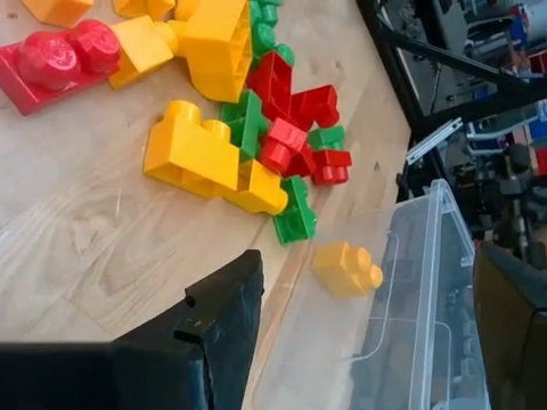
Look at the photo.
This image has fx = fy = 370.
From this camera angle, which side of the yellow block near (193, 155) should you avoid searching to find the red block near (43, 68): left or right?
right
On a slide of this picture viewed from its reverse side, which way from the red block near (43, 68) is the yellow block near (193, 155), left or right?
left
